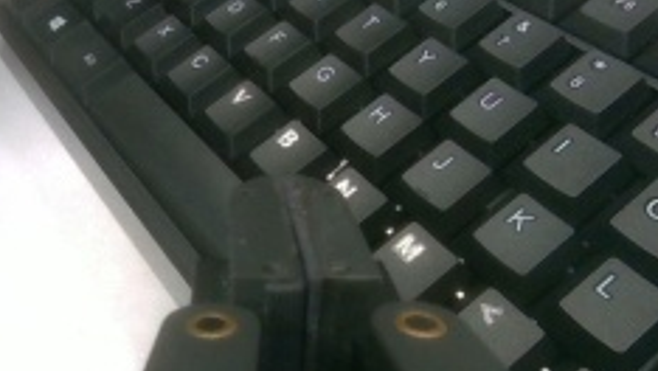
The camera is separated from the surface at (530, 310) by 118 mm.
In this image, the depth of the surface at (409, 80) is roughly 145 mm.
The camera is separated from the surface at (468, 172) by 130 mm.
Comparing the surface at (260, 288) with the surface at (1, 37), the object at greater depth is the surface at (1, 37).
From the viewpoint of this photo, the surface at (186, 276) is 122 mm away.
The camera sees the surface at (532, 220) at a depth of 123 mm.
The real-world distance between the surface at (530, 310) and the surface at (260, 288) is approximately 64 mm.
